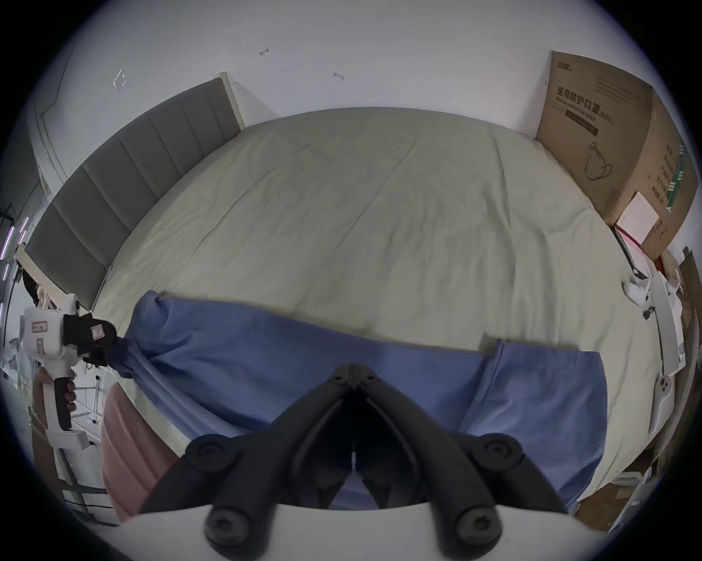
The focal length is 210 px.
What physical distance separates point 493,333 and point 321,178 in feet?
1.220

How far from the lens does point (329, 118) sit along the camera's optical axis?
2.076ft

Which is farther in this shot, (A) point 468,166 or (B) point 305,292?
(A) point 468,166

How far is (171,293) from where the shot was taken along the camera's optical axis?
0.855ft

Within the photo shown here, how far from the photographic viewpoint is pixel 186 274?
0.278 metres

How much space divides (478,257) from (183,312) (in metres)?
0.399

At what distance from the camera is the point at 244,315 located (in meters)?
0.215

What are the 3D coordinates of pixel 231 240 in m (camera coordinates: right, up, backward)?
(-0.196, 0.066, -0.301)

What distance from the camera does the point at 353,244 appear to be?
10.34 inches

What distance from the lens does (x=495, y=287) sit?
206mm

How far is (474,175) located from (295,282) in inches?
15.27

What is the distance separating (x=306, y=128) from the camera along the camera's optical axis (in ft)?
1.914

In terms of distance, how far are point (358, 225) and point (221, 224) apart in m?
0.261

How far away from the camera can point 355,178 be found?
0.349 meters

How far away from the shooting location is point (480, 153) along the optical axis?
1.291 ft

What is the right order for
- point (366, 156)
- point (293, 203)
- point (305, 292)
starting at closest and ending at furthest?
point (305, 292) → point (293, 203) → point (366, 156)

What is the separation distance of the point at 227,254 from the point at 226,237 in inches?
1.77

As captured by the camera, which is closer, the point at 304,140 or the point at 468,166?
the point at 468,166

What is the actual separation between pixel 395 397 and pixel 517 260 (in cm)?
26.6

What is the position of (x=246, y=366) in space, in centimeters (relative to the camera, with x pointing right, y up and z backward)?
(-10.5, -8.6, -18.1)

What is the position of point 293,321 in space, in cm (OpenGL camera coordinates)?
(-5.9, -4.2, -20.4)

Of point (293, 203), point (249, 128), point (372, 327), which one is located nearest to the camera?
point (372, 327)
